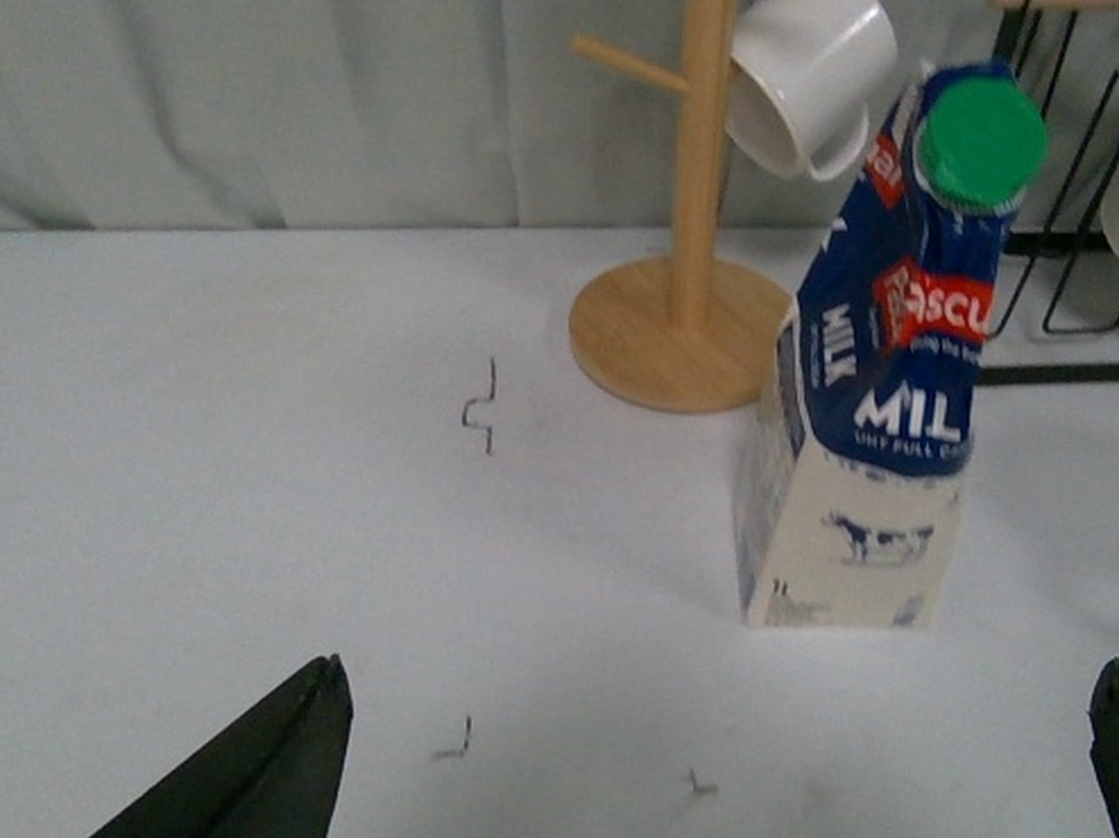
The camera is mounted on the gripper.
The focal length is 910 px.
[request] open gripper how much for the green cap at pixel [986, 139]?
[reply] roughly 1.2 inches
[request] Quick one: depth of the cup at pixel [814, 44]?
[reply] roughly 14.9 inches
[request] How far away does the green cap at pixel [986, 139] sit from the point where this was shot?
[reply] roughly 8.6 inches
